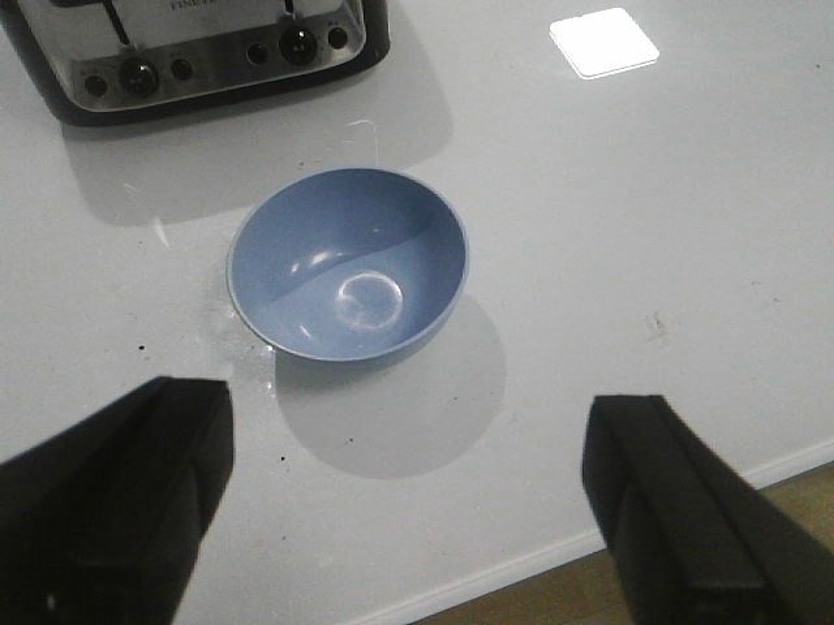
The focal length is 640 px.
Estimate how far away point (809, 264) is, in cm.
40.7
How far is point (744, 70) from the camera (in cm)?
51.4
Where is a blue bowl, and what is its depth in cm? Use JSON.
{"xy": [348, 261], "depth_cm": 41.3}
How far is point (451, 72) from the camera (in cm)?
52.9
